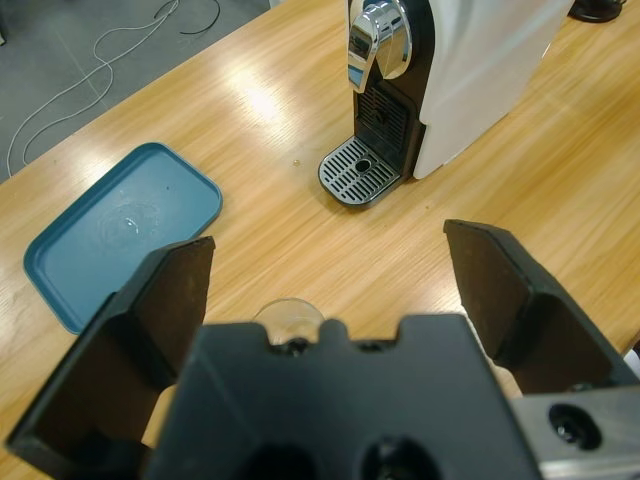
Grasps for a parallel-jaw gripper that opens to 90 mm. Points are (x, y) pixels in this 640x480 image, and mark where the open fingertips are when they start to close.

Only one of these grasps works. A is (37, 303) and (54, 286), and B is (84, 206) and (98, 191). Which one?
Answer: A

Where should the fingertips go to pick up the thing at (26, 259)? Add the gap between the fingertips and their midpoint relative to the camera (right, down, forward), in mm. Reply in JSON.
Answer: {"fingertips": [[26, 286], [42, 273]], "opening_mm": 25, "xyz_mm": [-372, 26, 370]}

